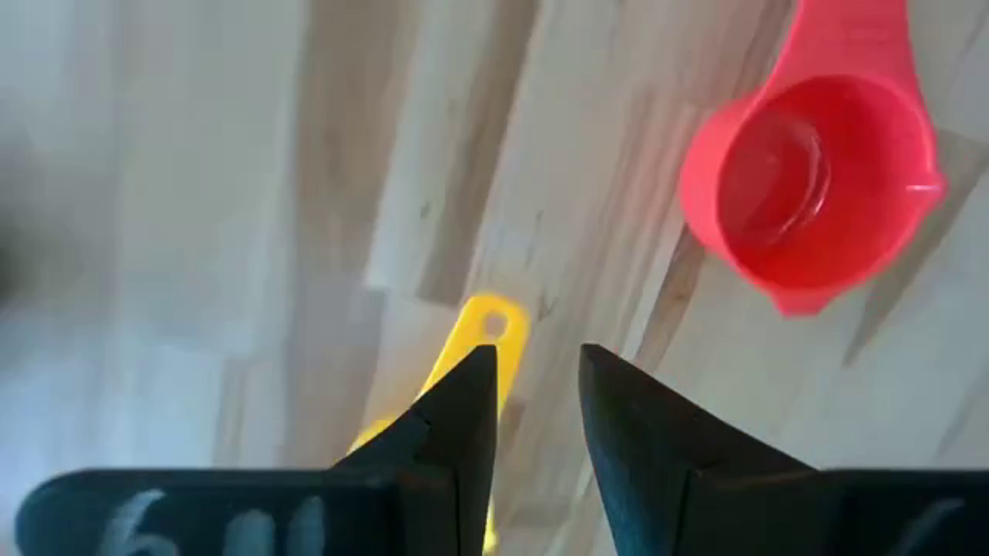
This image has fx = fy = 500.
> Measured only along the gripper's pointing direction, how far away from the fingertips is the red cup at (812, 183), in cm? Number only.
12.4
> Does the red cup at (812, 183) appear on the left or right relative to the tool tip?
right
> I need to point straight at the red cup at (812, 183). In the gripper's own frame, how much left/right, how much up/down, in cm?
right by 12.7; up by 2.2
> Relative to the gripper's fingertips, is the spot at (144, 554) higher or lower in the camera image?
lower
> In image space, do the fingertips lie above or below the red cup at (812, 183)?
below
